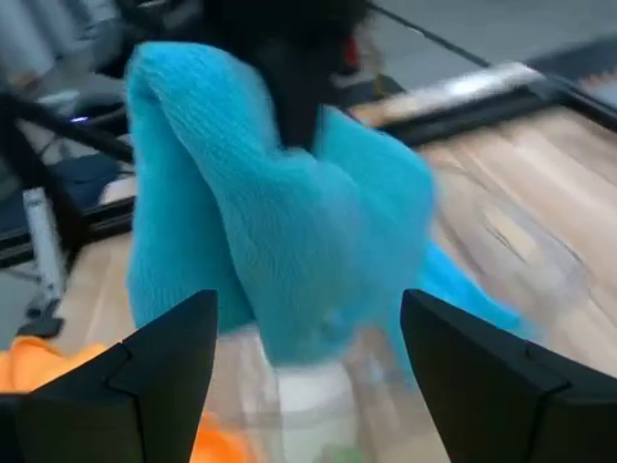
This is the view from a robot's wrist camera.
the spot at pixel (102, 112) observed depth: 33.3 inches.
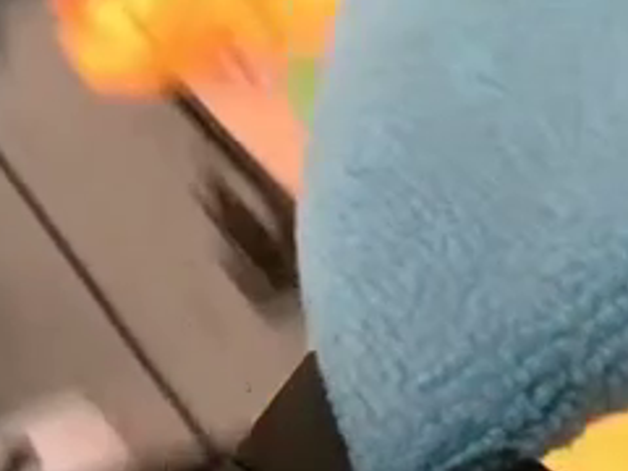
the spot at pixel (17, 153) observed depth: 110.4 inches.
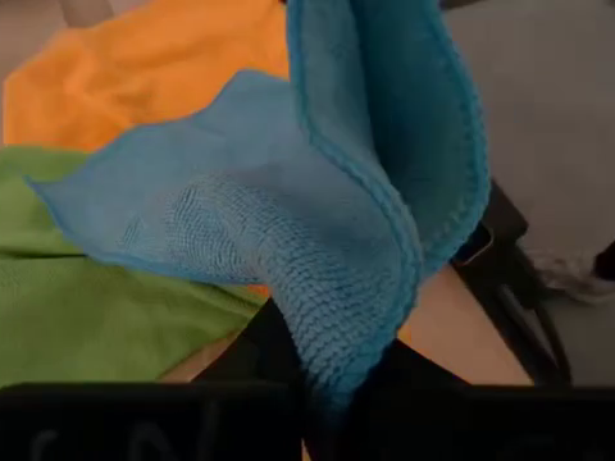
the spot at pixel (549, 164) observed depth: 55.7 inches.
